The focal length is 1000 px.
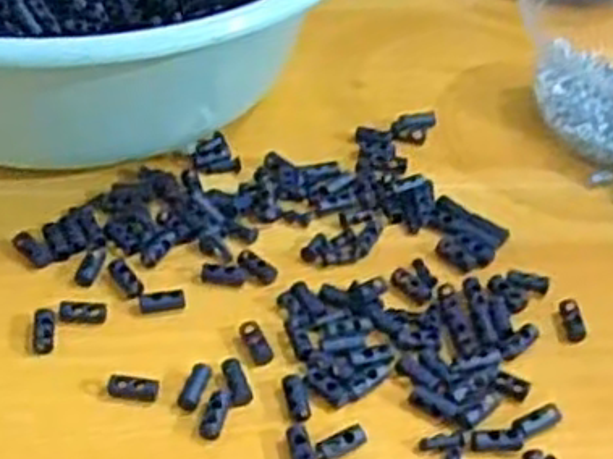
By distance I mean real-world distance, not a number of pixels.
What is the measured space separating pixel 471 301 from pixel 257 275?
90 millimetres

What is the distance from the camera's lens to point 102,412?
364mm

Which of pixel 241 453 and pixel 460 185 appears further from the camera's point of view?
pixel 460 185

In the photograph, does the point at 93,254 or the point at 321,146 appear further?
the point at 321,146

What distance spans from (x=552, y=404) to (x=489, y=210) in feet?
0.389

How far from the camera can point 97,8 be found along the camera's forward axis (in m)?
0.522

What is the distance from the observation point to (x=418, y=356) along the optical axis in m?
0.391

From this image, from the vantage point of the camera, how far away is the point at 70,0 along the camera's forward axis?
1.706 feet

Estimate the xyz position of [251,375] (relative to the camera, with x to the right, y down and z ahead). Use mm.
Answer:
(-21, 56, 379)

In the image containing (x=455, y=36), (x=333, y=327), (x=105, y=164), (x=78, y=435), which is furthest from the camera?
(x=455, y=36)

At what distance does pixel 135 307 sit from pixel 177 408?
0.053 metres

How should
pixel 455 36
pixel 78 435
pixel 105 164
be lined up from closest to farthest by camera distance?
pixel 78 435 → pixel 105 164 → pixel 455 36

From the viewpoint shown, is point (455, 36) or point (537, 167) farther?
point (455, 36)

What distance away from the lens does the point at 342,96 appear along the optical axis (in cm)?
53.4

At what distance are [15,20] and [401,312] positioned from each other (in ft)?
0.836

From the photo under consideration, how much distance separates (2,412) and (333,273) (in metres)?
0.147

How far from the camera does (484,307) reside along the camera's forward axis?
414 millimetres

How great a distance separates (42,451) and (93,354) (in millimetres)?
46

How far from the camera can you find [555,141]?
51.2 cm

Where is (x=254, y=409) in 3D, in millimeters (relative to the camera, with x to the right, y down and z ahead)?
(-19, 67, 369)

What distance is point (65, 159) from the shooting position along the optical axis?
1.520 ft

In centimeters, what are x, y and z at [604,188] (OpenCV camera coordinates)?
(14.4, -2.0, 48.9)

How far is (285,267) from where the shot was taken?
1.402ft
